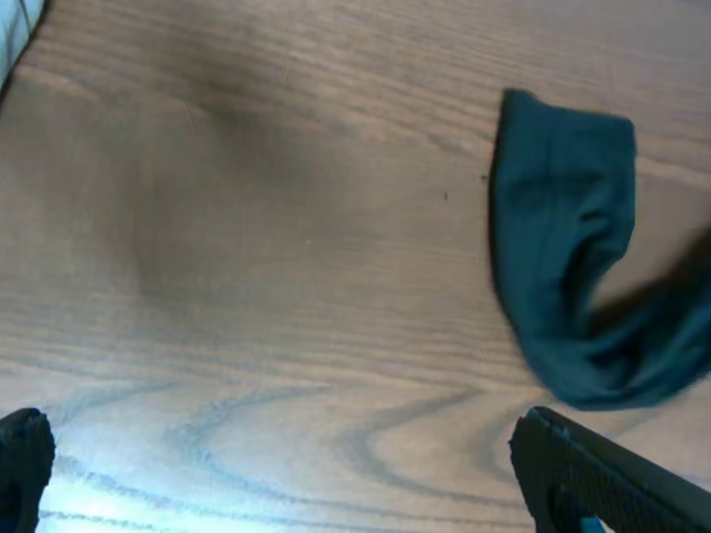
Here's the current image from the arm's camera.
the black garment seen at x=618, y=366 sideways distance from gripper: 25.6 cm right
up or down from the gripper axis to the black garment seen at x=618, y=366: down
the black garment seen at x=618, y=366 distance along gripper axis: 23.2 cm
